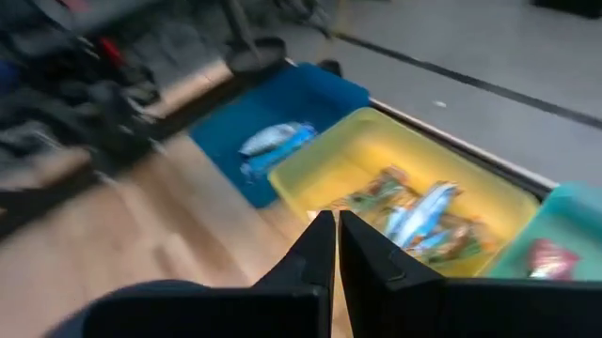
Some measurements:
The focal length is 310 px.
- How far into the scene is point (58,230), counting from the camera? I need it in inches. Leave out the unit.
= 19.8
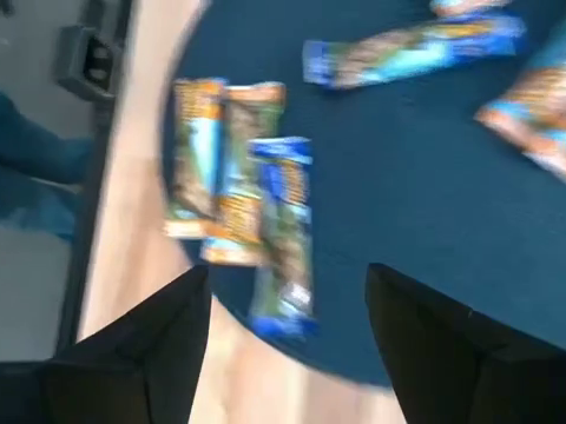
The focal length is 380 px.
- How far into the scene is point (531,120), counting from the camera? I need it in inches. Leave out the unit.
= 10.0
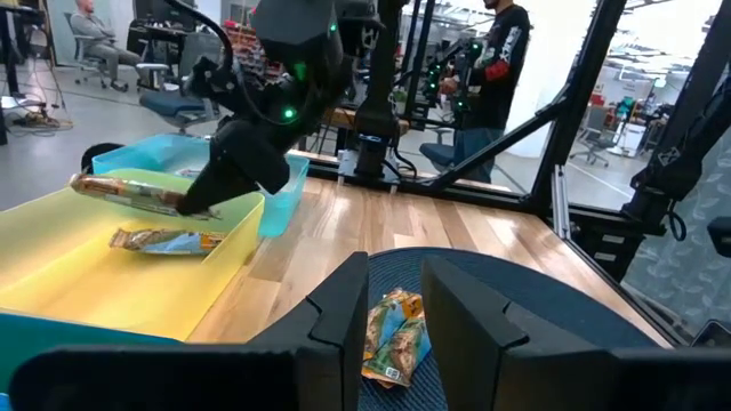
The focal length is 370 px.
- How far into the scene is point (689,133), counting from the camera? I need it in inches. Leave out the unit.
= 29.3
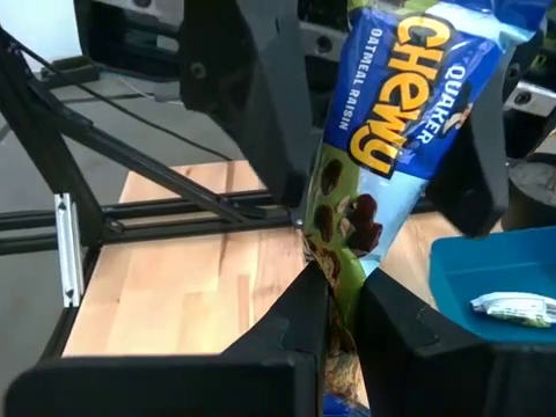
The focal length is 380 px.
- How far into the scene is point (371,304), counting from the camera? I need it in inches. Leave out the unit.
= 3.1
